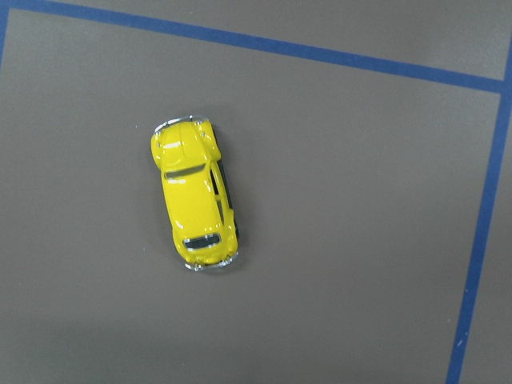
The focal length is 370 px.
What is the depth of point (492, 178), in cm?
28.6
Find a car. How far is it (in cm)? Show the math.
Pixel: (186, 152)
Edges: (165, 200), (226, 185)
Apparent size = √((226 − 165)² + (200 − 185)²) = 63 px
Real size ≈ 4.5 cm
Depth = focal length × real size / apparent size = 370 × 4.5 / 63 = 26.4 cm
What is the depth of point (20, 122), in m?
0.291
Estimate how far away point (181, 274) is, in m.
0.294
